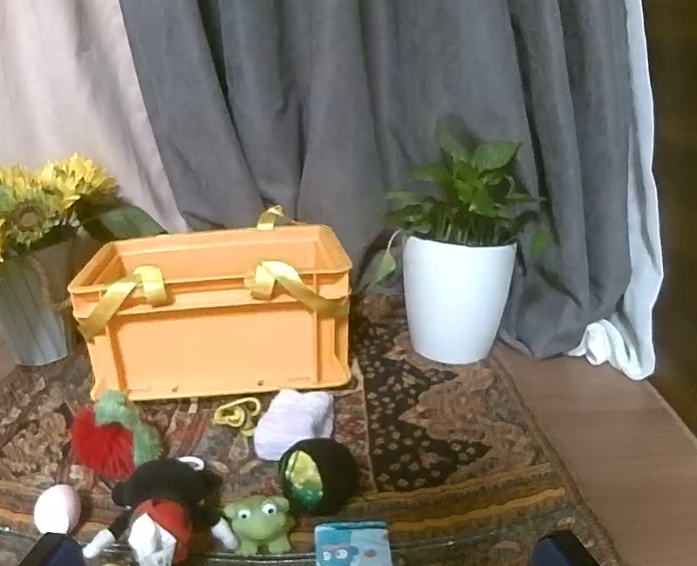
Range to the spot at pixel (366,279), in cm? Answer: Its depth is about 80.9 centimetres.
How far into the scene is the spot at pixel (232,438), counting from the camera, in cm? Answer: Depth: 50.5 centimetres.
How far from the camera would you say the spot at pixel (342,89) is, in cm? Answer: Looks like 66.7 centimetres.
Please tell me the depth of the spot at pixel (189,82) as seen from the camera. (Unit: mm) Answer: Estimated at 676 millimetres.
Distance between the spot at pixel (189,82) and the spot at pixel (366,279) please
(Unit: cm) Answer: The distance is about 38.5 centimetres.
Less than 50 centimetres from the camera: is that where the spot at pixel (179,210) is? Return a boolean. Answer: False
